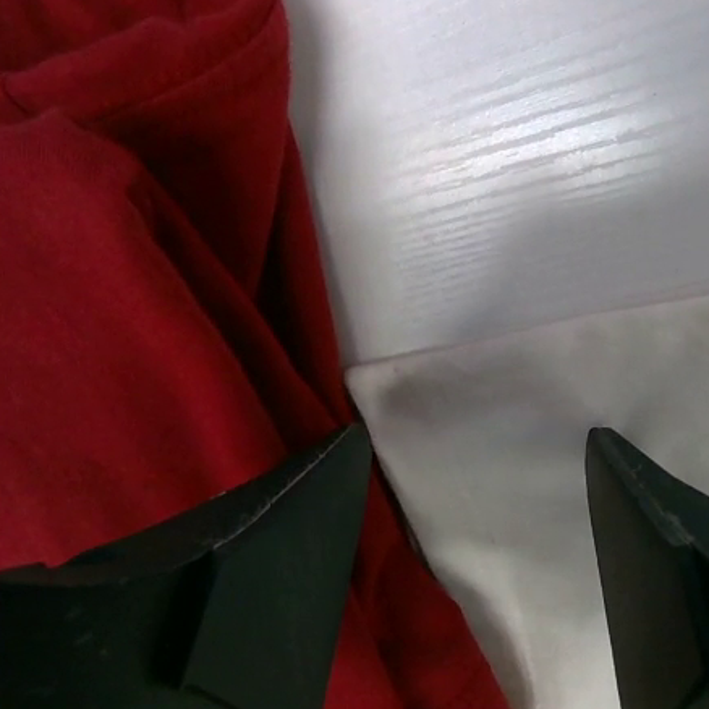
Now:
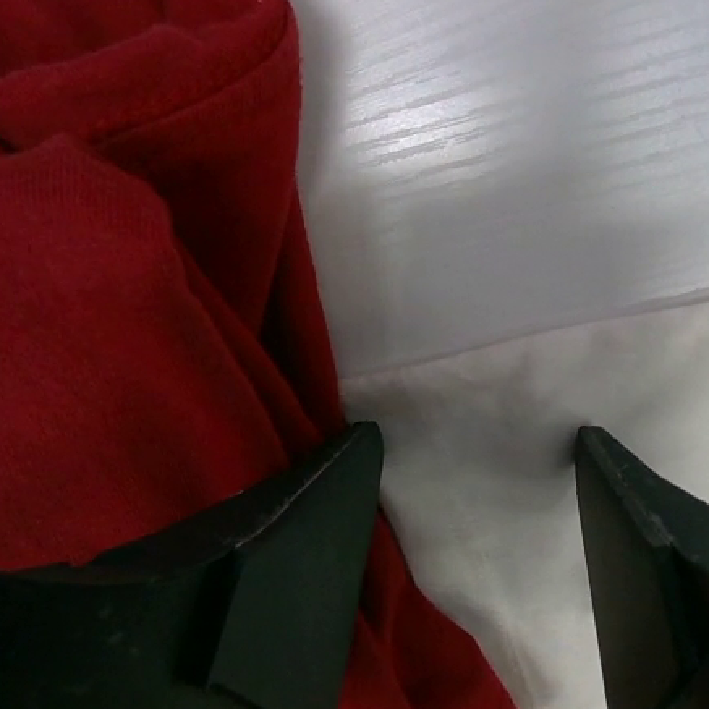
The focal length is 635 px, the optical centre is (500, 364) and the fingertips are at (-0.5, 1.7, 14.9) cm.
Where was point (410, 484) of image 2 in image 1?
[415, 471]
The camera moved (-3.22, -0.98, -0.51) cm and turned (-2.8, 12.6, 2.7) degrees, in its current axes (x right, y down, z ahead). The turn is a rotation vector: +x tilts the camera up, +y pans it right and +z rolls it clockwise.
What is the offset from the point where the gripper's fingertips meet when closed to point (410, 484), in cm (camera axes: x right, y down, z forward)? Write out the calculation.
Same point in image 1: (415, 471)
Lens distortion: small
With the camera's turn undone = (415, 471) rotated by (2.8, -12.6, -2.7) degrees = (272, 452)
Shift in x = 272 - 410 = -138 px
Pixels from centre = 272 - 500 = -228 px
Depth = (focal length * move right - pixels from centre * move ahead) / shift = (635 * (-3.22) - (-228) * (-0.51)) / (-138) = (-2044.7 - 116.28) / (-138) = -2160.98 / (-138) = 15.7 cm
Right of the camera = (x - centre x) * depth / focal length = (410 - 500) * 15.7 / 635 = -2.2 cm
Down from the camera = (y - centre y) * depth / focal length = (484 - 364) * 15.7 / 635 = 3.0 cm
From the fingertips = (right, down, depth) - fingertips = (-2.2, 3.0, 15.7) - (-0.5, 1.7, 14.9) = (-1.7, 1.3, 0.8) cm
Between the fingers? maybe
